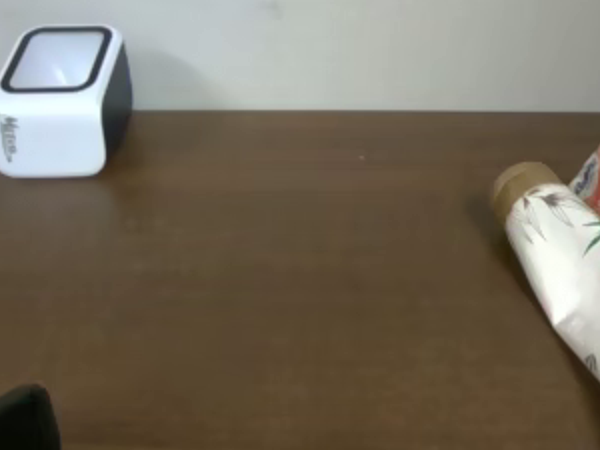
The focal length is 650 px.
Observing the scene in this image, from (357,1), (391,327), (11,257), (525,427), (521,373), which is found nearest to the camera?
(525,427)

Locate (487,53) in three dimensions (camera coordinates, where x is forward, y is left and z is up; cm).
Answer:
(58.3, -17.5, 16.1)

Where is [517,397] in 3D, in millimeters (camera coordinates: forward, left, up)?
(316, -108, -85)

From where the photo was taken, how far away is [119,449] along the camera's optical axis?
0.311 metres

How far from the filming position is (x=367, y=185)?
0.503 m

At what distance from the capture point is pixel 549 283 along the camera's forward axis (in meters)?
0.356

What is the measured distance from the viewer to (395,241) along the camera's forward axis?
436 mm

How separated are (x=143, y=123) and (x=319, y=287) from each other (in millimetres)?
306

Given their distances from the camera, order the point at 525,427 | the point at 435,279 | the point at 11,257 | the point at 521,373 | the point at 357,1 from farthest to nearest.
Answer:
the point at 357,1 → the point at 11,257 → the point at 435,279 → the point at 521,373 → the point at 525,427

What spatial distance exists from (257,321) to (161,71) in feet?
1.114

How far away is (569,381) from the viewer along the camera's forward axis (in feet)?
1.051

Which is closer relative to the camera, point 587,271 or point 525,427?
point 525,427

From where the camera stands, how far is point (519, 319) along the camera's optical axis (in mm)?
362

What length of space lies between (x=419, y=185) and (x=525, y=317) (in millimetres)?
164

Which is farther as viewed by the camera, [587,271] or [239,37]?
[239,37]

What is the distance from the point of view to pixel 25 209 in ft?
1.638

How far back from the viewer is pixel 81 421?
32.6 cm

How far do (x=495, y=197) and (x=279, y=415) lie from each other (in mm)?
202

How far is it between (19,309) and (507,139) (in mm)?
403

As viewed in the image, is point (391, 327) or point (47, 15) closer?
point (391, 327)

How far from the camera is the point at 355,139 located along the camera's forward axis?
22.64 inches

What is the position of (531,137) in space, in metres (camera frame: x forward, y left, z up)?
(0.563, -0.209, 0.079)

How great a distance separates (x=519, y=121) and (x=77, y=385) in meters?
0.443
